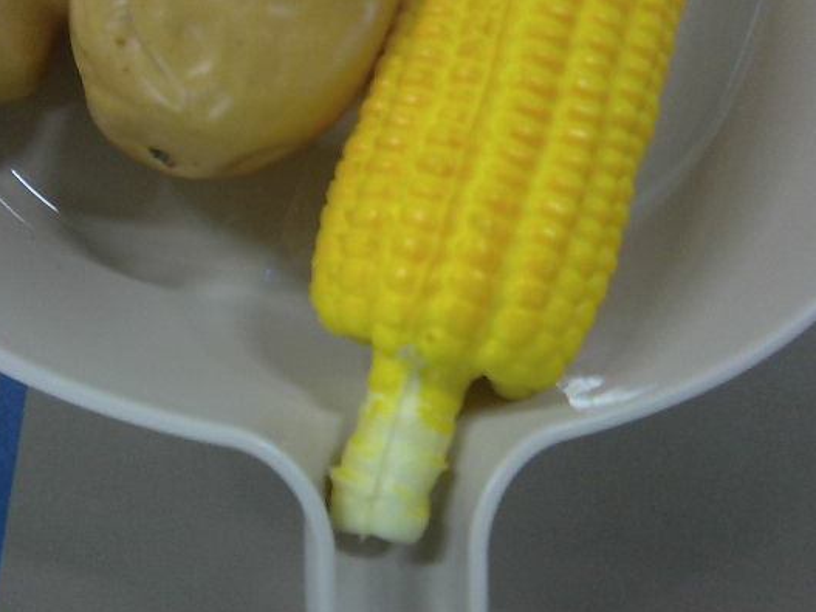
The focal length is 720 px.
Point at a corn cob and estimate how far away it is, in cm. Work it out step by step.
Pixel: (476, 216)
Opposite edges: (336, 175), (616, 253)
Size in pixels = sqrt((616 - 336)^2 + (253 - 175)^2) = 291 px
Physical size: about 5.2 cm
Distance = focal length * physical size / size in pixels = 720 * 5.2 / 291 = 12.9 cm
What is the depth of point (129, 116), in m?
0.14
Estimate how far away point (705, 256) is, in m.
0.15
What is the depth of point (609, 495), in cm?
21.0
